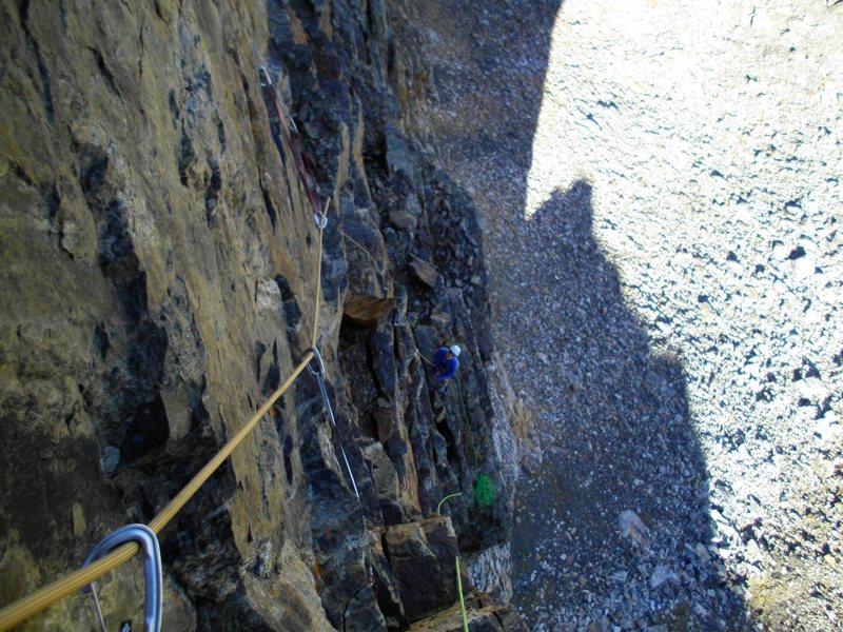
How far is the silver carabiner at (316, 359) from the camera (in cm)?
427.3
